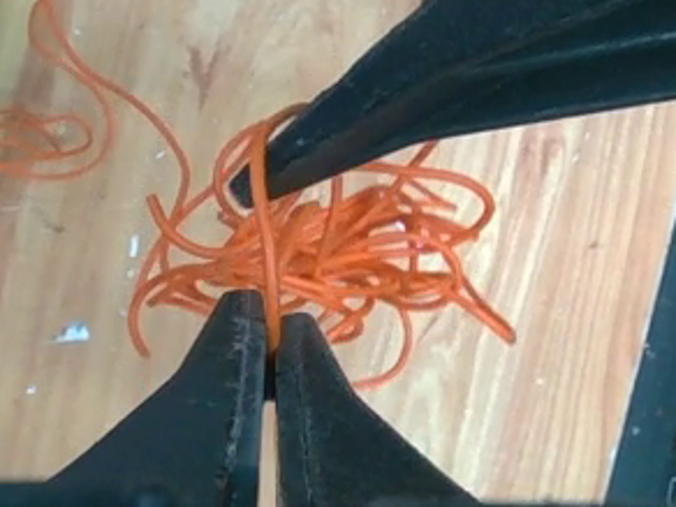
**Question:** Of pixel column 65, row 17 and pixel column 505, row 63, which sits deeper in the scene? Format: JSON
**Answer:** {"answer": "pixel column 65, row 17"}

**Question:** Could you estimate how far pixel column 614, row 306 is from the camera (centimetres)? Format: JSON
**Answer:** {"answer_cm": 41.9}

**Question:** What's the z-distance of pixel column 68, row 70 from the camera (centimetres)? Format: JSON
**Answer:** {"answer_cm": 39.1}

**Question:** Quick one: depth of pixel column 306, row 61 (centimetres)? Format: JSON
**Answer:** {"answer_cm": 40.1}

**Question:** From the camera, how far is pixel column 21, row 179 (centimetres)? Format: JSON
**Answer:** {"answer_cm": 39.1}

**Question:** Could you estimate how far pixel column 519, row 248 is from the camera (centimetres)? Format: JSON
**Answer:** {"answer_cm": 41.4}

